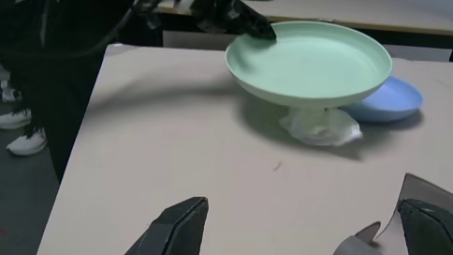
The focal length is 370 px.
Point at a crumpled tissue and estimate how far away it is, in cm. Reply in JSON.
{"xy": [320, 126], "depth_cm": 40.5}
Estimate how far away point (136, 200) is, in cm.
27.6
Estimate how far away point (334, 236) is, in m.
0.274
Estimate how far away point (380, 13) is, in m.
1.383
